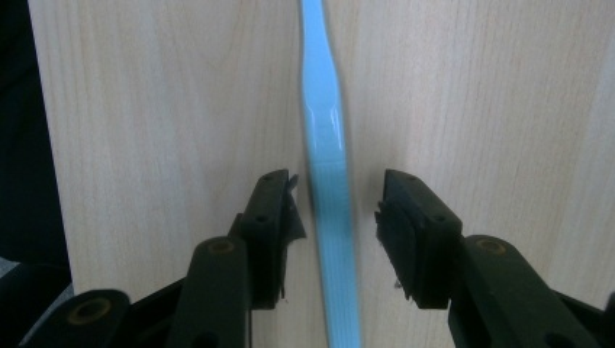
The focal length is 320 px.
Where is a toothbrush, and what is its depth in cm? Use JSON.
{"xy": [321, 87], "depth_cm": 10.8}
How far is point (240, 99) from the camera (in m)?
0.113
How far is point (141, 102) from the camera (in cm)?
11.4
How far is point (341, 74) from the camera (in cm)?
10.9
